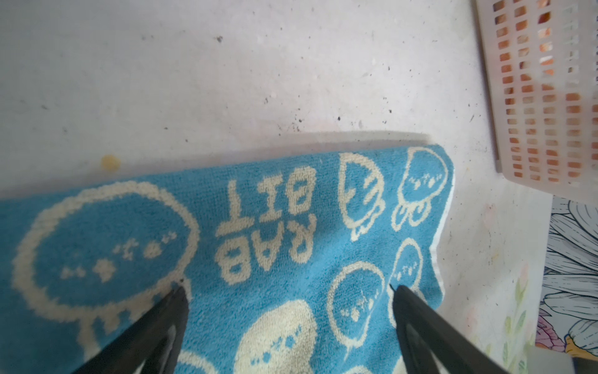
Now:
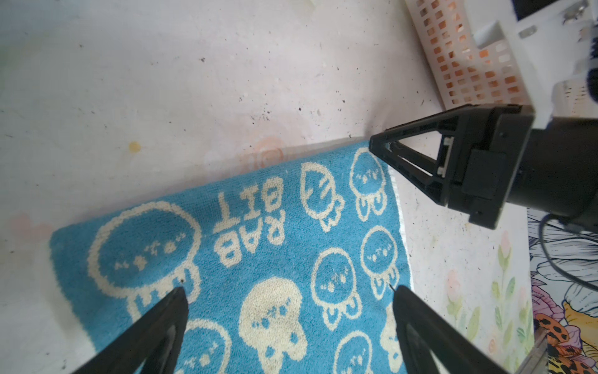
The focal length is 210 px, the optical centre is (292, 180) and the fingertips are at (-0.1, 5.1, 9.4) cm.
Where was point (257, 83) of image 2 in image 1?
[290, 80]
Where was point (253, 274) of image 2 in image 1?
[263, 299]
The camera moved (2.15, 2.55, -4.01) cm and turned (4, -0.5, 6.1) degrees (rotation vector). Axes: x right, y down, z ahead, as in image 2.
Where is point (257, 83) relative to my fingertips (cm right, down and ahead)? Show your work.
Same point in image 1: (290, 80)
Lens distortion: small
Corrected for the turn = (290, 80) rotated by (-4, 0.5, -6.1) degrees = (282, 98)
Disparity in x = 282 - 257 = 25 px
Pixels from centre = 282 - 292 = -10 px
Depth = (focal length * move right - pixels from centre * move ahead) / disparity = (210 * 2.15 - (-10) * (-4.01)) / 25 = (451.5 - 40.1) / 25 = 411.4 / 25 = 16.5 cm
Right of the camera ≈ -2.7 cm
Down from the camera ≈ -7.1 cm
From the fingertips = (right, down, depth) - fingertips = (-2.7, -7.1, 16.5) - (-0.1, 5.1, 9.4) = (-2.6, -12.2, 7.1) cm
If I closed now, would that point be between the fingertips? no
